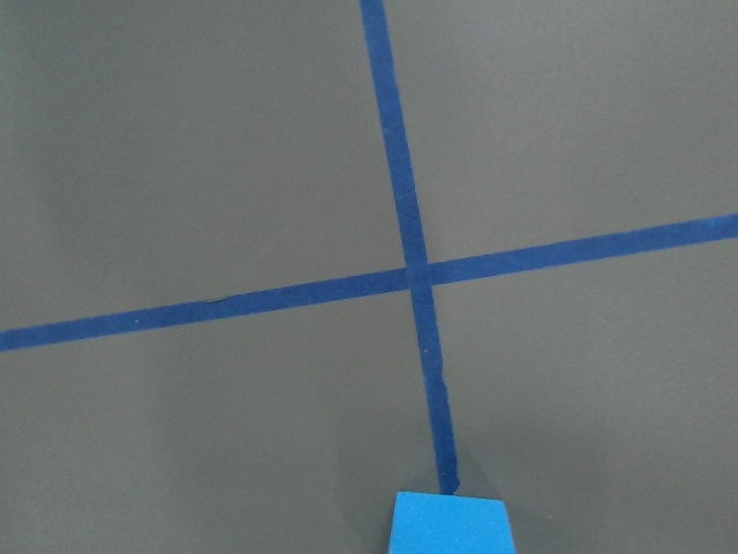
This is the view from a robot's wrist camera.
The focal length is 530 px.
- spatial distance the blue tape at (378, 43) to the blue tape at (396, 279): 102 mm
